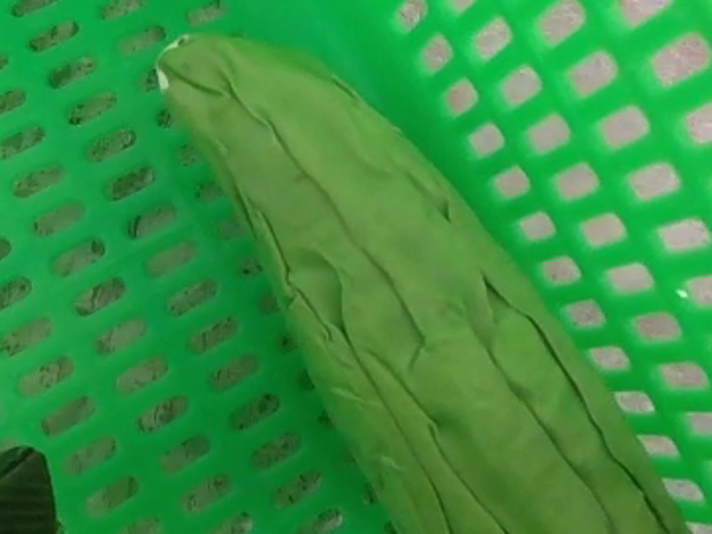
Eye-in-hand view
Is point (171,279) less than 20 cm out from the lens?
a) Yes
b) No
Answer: a
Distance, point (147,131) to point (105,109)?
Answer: 0.7 cm
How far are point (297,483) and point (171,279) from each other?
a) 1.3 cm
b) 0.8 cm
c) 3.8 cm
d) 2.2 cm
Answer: c
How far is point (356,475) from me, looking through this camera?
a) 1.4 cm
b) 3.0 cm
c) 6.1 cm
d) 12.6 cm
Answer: d
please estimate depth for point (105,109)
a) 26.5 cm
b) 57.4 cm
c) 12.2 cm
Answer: c
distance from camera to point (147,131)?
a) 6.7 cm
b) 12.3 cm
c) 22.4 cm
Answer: b
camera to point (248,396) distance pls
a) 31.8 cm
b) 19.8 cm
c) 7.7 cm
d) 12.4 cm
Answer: d
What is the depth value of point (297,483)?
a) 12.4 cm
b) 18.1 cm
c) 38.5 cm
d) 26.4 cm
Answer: a
